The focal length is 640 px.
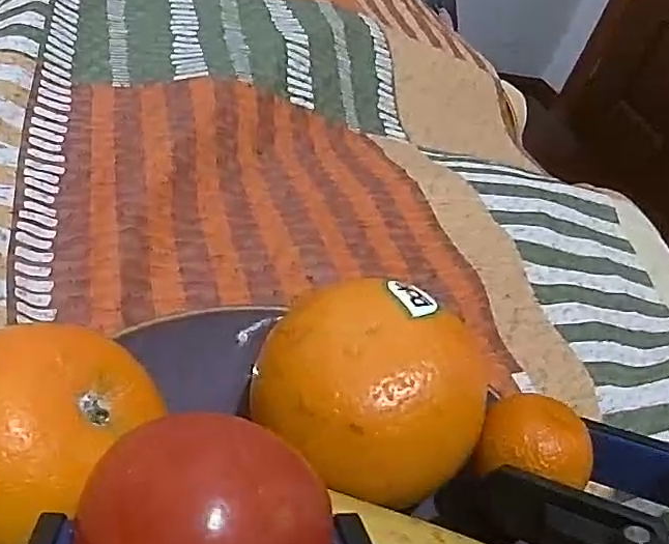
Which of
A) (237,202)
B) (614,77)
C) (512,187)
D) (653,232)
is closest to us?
(237,202)

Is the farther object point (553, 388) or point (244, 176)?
point (244, 176)

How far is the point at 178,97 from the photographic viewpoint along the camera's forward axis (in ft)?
0.94

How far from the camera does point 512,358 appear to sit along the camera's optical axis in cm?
24.4

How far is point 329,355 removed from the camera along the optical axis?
0.523 feet

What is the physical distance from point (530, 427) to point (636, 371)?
13.9 cm

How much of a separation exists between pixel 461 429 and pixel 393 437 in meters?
0.02

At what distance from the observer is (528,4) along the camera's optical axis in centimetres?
185.0

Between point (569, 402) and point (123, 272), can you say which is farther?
point (569, 402)

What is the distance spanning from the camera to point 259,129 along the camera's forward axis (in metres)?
0.30

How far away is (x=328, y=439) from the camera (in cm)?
15.3

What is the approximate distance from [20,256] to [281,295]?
0.309 feet

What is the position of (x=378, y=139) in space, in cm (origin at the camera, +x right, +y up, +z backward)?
(2.7, 7.6, -35.9)

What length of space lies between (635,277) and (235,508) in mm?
322

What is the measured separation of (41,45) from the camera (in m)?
0.27

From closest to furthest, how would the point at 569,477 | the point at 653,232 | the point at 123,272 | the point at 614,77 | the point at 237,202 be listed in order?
the point at 569,477, the point at 123,272, the point at 237,202, the point at 653,232, the point at 614,77

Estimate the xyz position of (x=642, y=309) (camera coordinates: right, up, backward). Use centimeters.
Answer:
(17.2, -1.4, -32.4)

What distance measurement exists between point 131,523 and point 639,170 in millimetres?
2127

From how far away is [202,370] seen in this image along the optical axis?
187 mm

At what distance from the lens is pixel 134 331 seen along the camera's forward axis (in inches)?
7.42

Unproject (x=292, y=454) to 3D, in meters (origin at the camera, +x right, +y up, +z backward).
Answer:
(-0.007, -0.032, -0.109)

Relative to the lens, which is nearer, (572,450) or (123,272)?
(572,450)

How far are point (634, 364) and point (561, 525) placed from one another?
0.541 feet
